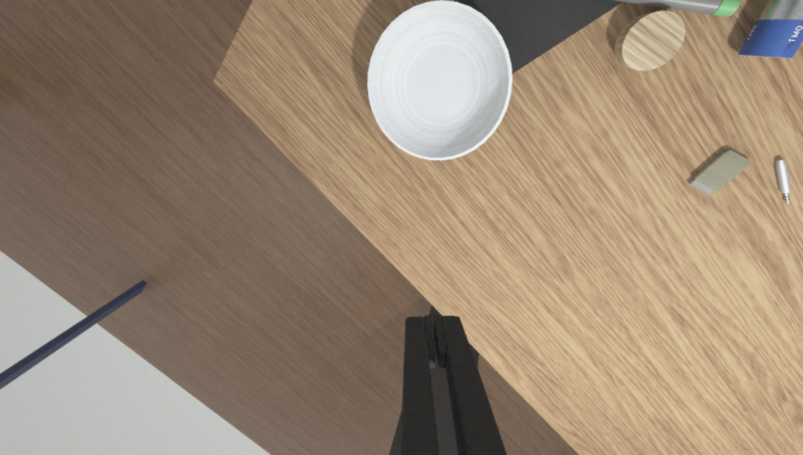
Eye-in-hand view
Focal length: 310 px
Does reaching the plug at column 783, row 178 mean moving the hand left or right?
right
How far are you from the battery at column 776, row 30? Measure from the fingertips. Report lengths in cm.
36.0
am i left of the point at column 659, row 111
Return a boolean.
True
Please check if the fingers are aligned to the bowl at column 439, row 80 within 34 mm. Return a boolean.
False
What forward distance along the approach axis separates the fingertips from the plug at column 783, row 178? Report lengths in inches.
8.1
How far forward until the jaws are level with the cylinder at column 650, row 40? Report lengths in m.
0.228
